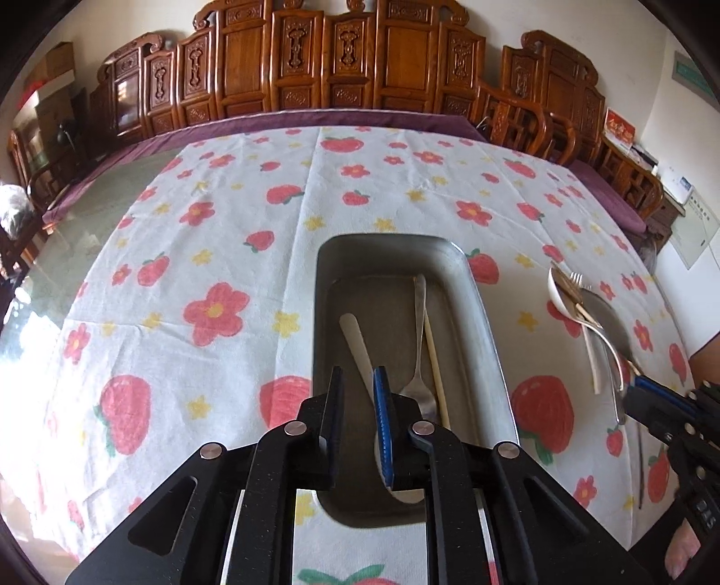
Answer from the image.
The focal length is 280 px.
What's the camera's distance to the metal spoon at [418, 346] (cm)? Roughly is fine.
Looks like 22 centimetres.
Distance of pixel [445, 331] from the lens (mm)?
Approximately 234 millimetres.
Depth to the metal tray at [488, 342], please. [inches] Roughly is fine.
7 inches from the camera.
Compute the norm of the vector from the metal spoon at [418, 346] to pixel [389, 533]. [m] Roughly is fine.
My estimate is 0.15 metres.
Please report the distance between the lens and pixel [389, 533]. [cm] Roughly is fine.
Close to 14 centimetres.
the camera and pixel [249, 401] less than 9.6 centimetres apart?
no
